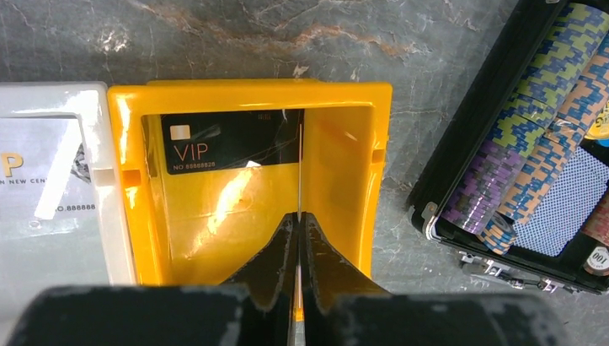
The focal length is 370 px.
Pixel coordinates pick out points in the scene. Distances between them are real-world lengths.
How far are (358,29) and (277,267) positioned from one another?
19.0 cm

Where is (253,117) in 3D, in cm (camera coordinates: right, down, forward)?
(-3.2, -3.4, 22.7)

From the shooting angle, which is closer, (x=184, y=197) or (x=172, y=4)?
(x=172, y=4)

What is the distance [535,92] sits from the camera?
0.820 feet

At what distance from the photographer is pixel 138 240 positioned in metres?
0.153

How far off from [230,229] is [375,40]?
161mm

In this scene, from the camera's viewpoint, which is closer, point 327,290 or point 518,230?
point 327,290

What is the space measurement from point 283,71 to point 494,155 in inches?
6.37

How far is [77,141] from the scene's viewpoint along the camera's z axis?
0.179 m

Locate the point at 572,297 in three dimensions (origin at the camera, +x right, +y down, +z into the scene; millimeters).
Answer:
(338, 157, 456)

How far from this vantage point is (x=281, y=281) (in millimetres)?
79

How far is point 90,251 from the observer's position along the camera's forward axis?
0.227 metres

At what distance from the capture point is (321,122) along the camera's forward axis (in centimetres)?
22.4

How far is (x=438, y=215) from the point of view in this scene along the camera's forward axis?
0.270m

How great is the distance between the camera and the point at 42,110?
12.6 centimetres

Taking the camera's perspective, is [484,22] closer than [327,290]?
No

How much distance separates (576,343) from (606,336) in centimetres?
6.7

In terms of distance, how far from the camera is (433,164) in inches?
11.40

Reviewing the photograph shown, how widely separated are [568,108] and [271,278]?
0.286 meters

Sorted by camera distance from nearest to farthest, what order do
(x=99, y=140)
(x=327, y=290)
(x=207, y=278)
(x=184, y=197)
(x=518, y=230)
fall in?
(x=327, y=290) < (x=99, y=140) < (x=184, y=197) < (x=207, y=278) < (x=518, y=230)

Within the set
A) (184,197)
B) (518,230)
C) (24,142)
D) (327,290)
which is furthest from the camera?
(518,230)

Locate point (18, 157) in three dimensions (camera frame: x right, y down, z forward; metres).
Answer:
(-0.137, -0.007, 0.173)

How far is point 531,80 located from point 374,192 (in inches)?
6.18
